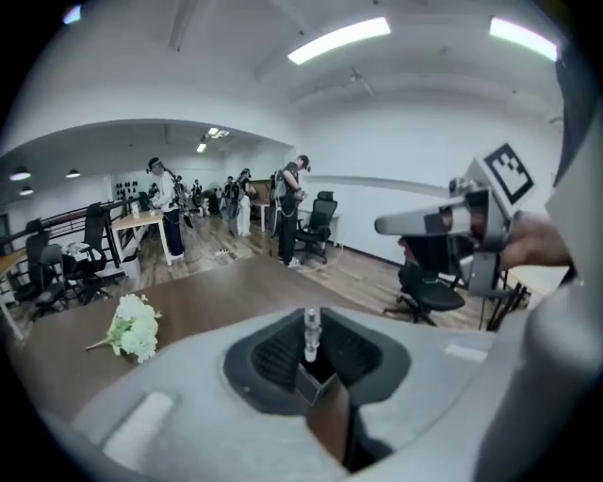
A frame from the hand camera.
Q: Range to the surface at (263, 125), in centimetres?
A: Approximately 220.3 cm.
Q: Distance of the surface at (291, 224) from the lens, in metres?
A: Maybe 1.922 m.
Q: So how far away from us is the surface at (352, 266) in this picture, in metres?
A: It's 2.272 m away.
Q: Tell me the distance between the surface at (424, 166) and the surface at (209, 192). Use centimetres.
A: Close to 611.3 cm.
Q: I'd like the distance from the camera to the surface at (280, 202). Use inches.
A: I'd say 72.0 in.
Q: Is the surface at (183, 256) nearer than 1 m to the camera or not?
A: No
